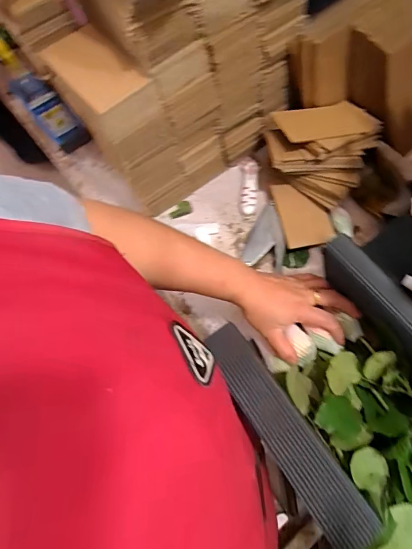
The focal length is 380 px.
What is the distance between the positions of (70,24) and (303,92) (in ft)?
1.158

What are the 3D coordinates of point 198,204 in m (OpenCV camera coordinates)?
(-0.009, -0.129, 0.669)

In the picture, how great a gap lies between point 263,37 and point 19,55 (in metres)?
0.485

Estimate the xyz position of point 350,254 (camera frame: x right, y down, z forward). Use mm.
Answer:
(155, -23, 381)

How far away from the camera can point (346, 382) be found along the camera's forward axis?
42.0 cm

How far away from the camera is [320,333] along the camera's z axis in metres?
0.467

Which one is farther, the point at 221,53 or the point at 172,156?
the point at 172,156

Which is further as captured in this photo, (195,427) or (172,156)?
(172,156)

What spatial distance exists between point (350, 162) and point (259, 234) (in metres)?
0.190

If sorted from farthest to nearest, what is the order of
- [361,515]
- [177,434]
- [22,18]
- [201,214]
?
[201,214], [22,18], [361,515], [177,434]

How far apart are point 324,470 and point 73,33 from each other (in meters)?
0.569

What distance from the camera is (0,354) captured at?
0.179 m

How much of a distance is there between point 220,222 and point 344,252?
0.301 meters

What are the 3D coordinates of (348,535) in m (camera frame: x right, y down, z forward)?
(0.119, 0.208, 0.324)

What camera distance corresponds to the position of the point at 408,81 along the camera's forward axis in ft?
1.676

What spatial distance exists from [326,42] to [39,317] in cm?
53.3

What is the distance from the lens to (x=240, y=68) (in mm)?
506

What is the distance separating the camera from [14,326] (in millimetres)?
191

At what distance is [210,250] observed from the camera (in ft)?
1.490

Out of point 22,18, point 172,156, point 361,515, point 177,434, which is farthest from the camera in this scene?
point 172,156

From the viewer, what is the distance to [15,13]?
45.6cm

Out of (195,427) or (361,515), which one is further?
(361,515)

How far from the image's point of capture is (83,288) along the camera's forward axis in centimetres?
22.7
